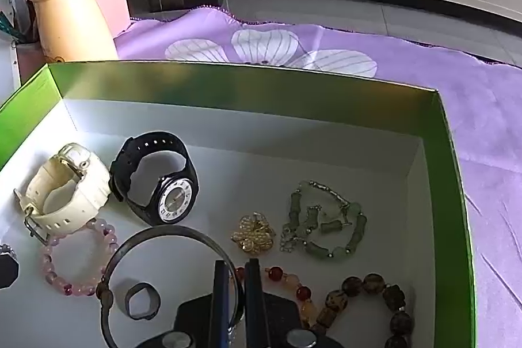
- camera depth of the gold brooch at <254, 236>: 8 inches
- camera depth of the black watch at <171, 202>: 8 inches
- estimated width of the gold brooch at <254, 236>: 1 inch
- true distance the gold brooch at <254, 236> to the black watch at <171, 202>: 2 inches
